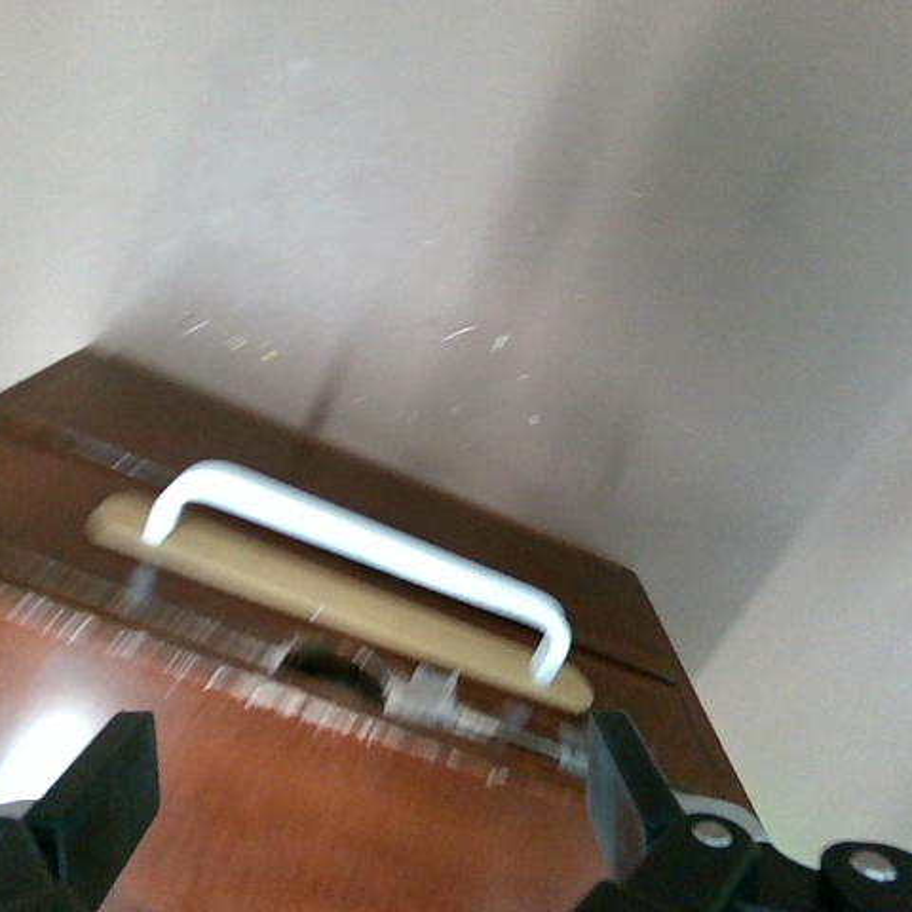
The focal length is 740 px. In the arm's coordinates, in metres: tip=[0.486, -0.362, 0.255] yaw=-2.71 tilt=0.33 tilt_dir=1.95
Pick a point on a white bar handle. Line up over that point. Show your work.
White bar handle: pixel (247, 494)
Spot straight below the gripper: (404, 382)
Gap right in the image: about -0.051 m
Gap up in the image: about 0.008 m (as if seen from straight overhead; perspective puts the point's pixel below the landing spot)
Image right, in the arm's axes = (cos(yaw), sin(yaw)) = (cos(-2.71), sin(-2.71)) = (-0.908, -0.418)
Image up, in the arm's axes = (-sin(yaw), cos(yaw)) = (0.418, -0.908)
Move = gap right * image right + gap up * image up = -0.051 * (-0.908, -0.418) + 0.008 * (0.418, -0.908) = (0.050, 0.014) m
Goal = tip + move = (0.486, -0.362) + (0.050, 0.014) = (0.536, -0.348) m
Distance to move = sqrt(0.050^2 + 0.014^2) = 0.052 m
Lined up to begin with (within 0.02 m)? 0.052 >= 0.02, so no
